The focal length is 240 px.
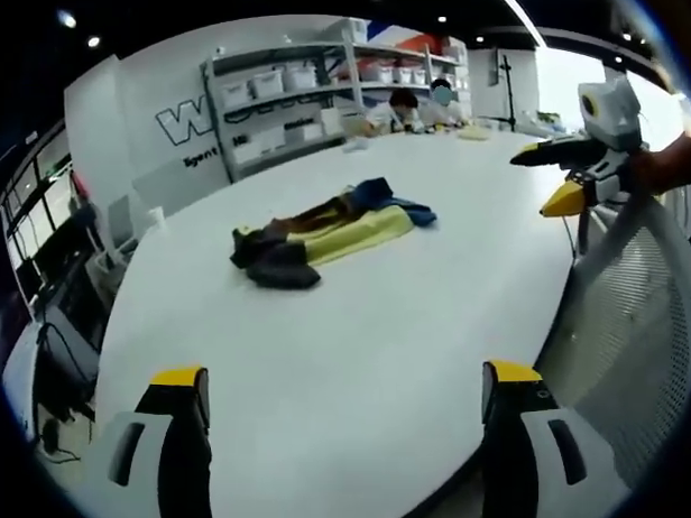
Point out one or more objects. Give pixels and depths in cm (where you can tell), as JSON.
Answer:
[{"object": "white table", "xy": [357, 360], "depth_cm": 20.8}, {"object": "garment", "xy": [329, 231]}]

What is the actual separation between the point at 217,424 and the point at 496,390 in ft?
0.754

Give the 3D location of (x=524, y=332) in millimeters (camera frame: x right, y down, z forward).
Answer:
(182, 75, 184)

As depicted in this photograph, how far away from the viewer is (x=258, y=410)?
0.573ft

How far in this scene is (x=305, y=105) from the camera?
2.534 m

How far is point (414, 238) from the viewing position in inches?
14.09

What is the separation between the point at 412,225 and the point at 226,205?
2.046 feet

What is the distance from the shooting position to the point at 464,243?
322 mm

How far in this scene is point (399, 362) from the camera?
7.79 inches

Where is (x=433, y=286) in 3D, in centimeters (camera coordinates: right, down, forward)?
(10.4, 3.2, 26.7)

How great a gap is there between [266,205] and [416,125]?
1199 mm

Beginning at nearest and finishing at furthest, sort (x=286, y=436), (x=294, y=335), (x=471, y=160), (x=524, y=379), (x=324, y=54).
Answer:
1. (x=524, y=379)
2. (x=286, y=436)
3. (x=294, y=335)
4. (x=471, y=160)
5. (x=324, y=54)

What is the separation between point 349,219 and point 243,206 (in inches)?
15.53

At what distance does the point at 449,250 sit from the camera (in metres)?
0.315

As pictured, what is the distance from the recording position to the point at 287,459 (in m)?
0.136

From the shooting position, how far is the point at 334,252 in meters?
0.358

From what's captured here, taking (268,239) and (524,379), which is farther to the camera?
(268,239)

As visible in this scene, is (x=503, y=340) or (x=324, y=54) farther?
(x=324, y=54)
